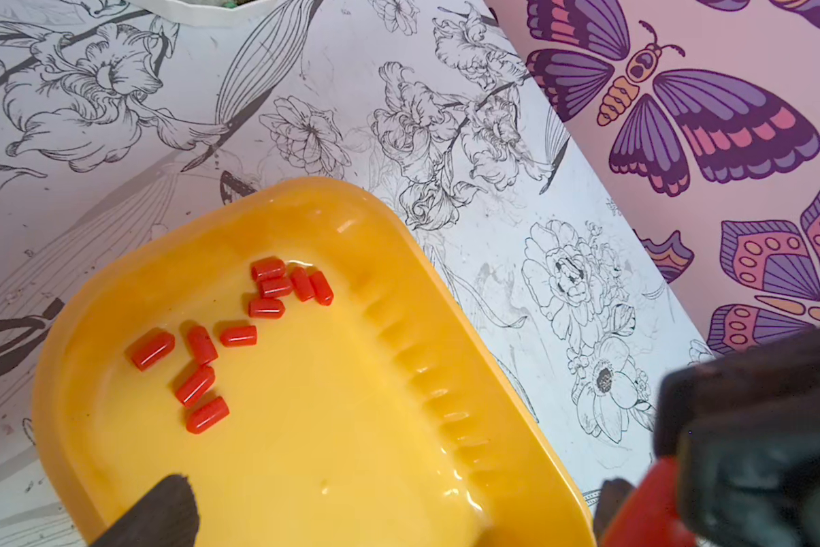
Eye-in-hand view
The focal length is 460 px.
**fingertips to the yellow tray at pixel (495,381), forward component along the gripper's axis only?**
11.6 cm.

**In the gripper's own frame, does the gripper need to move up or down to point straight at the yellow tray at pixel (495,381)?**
Down.

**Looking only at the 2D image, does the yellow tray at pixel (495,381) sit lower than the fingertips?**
No.

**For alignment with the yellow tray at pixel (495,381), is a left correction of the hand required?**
No.

